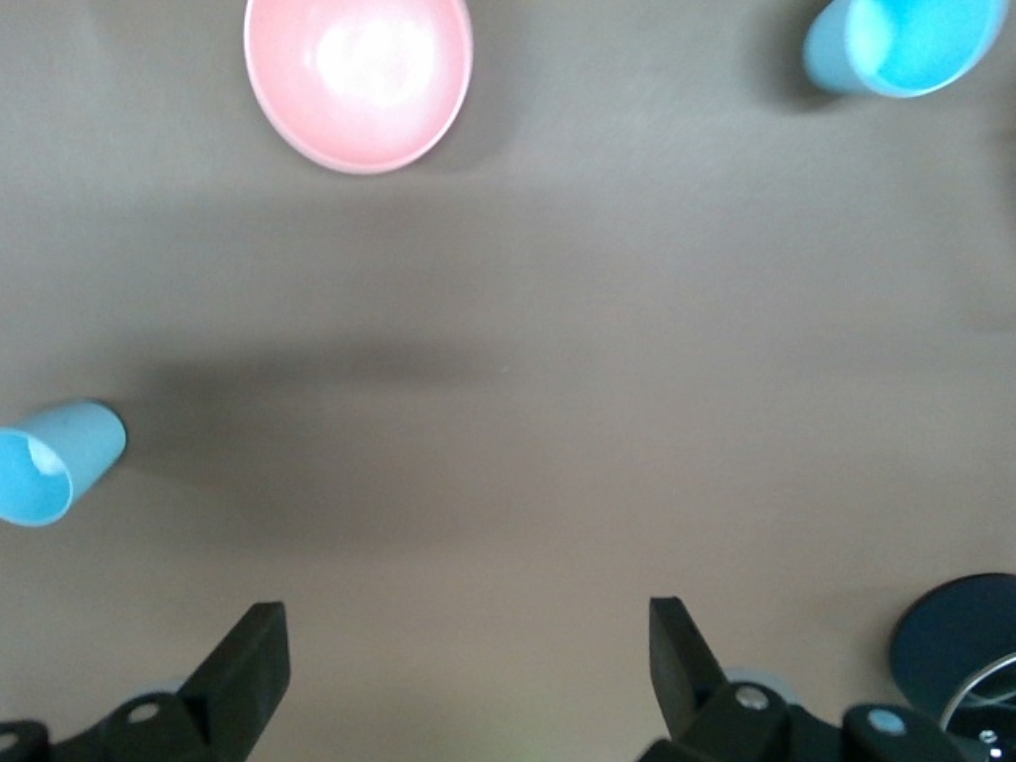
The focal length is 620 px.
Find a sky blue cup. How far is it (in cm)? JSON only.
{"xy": [57, 451], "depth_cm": 42.6}
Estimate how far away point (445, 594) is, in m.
0.561
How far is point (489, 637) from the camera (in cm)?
57.7
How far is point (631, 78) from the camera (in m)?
0.408
